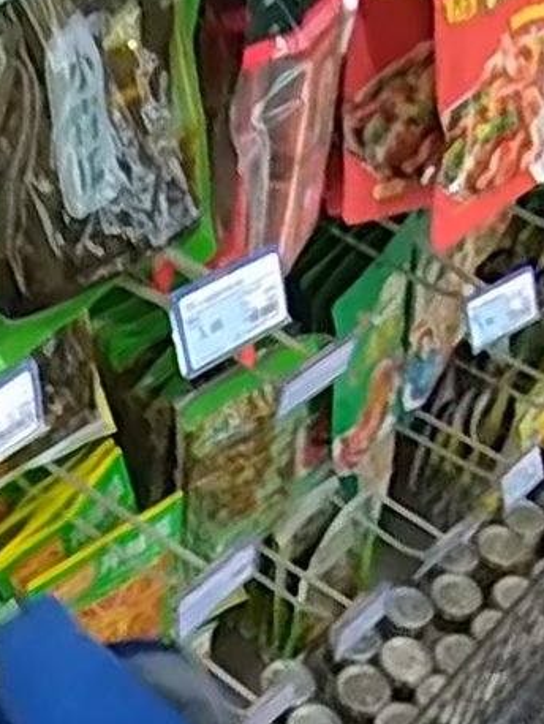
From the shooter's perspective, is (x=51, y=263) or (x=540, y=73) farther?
(x=540, y=73)

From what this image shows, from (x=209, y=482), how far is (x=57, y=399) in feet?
0.60

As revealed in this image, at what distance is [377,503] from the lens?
4.189ft

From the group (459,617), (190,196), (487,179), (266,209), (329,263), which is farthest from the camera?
(459,617)

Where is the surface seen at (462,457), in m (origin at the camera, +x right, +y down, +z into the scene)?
(0.221, 0.112, 1.310)

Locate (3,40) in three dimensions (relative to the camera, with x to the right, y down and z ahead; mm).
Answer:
(-110, -131, 477)

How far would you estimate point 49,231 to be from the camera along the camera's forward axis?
21.44 inches

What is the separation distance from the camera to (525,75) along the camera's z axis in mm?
738

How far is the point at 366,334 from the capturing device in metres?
0.97

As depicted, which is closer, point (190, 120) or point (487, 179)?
point (190, 120)

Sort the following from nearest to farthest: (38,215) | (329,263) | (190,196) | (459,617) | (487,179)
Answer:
(38,215)
(190,196)
(487,179)
(329,263)
(459,617)

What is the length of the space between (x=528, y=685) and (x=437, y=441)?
0.977 ft

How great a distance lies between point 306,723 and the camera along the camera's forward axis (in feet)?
4.18

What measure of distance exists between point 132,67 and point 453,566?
1.08 metres

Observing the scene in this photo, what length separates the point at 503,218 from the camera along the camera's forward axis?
4.212 ft

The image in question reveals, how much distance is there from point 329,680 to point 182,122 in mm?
916

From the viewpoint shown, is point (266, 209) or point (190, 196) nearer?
point (190, 196)

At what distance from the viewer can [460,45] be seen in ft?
2.23

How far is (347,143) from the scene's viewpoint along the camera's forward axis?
0.73 metres

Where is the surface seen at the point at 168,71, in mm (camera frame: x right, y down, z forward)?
(-49, -136, 550)

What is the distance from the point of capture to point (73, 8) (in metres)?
0.50

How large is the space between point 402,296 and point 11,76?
59.2 centimetres

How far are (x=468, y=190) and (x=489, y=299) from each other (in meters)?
0.14
